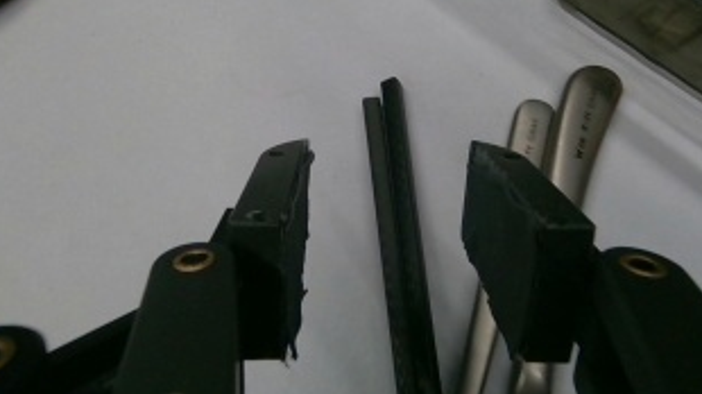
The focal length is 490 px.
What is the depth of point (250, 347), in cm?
7.4
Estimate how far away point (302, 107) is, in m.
0.177
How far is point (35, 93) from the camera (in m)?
0.193
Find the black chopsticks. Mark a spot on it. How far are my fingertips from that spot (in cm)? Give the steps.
Where the fingertips would meet: pixel (378, 171), depth ≈ 11.2 cm
Black chopsticks: pixel (401, 245), depth ≈ 14.5 cm
Ahead = object depth − fingertip depth = 14.5 − 11.2 = 3.3 cm
Right of the fingertips ≈ 1.0 cm
Down from the fingertips ≈ 2.4 cm
Distance = √(ahead² + right² + down²) = √(3.3² + 1.0² + 2.4²) = 4.2 cm
